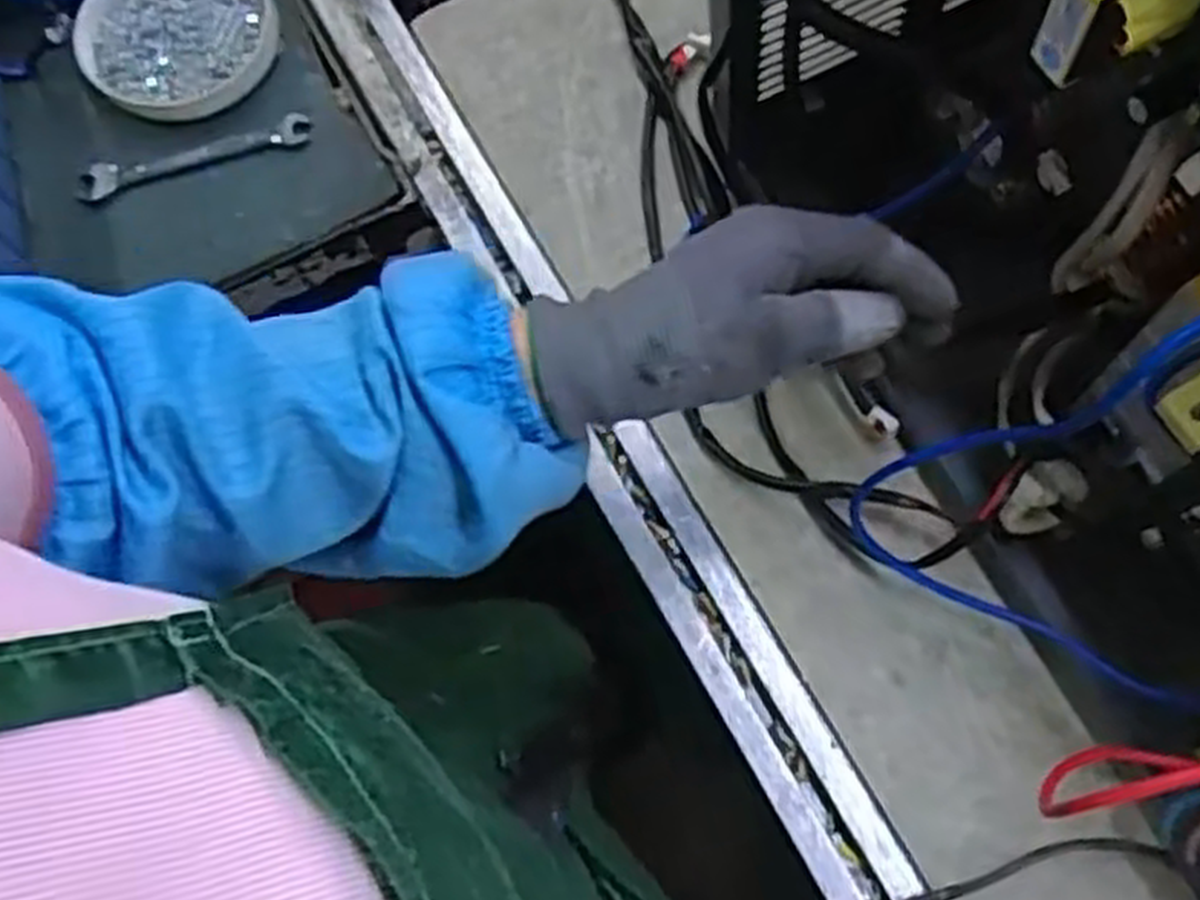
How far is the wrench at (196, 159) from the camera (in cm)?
58.9
